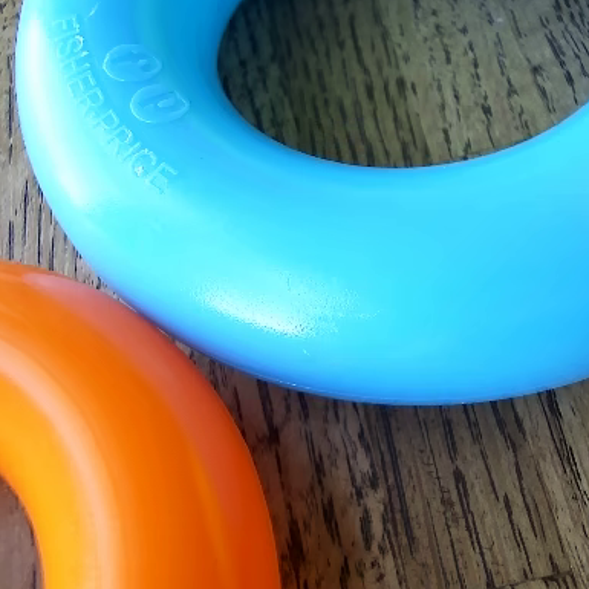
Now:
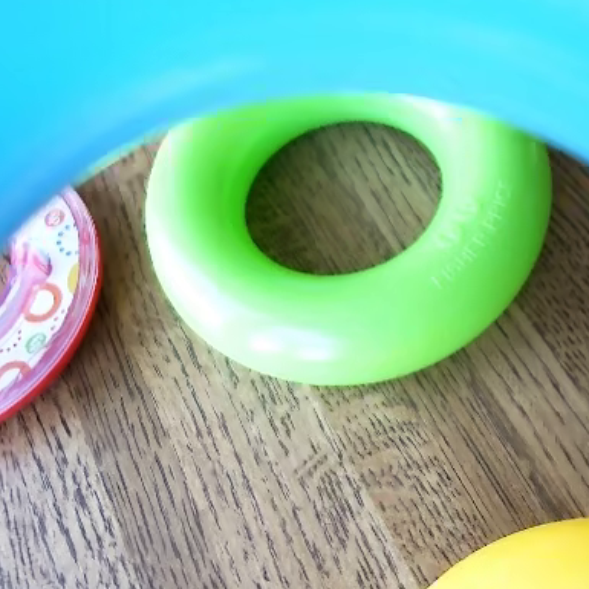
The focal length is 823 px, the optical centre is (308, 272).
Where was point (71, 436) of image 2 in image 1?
out of view
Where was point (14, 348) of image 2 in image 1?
out of view
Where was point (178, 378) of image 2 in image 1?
out of view
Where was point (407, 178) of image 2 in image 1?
out of view
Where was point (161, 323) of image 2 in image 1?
out of view
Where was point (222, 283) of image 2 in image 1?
out of view
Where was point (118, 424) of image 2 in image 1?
out of view
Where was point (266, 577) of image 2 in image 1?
out of view
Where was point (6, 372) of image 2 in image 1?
out of view
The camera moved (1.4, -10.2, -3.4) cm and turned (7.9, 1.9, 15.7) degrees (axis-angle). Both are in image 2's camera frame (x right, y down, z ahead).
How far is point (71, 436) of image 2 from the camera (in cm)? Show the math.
Same point in image 1: out of view, so can't triangulate
Depth by eye ≈ 21.7 cm
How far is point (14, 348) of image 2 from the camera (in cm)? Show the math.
Same point in image 1: out of view, so can't triangulate
Depth by eye ≈ 21.7 cm
